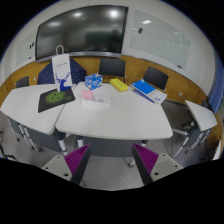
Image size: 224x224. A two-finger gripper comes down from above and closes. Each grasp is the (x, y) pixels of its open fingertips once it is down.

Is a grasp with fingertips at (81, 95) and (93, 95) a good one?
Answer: Yes

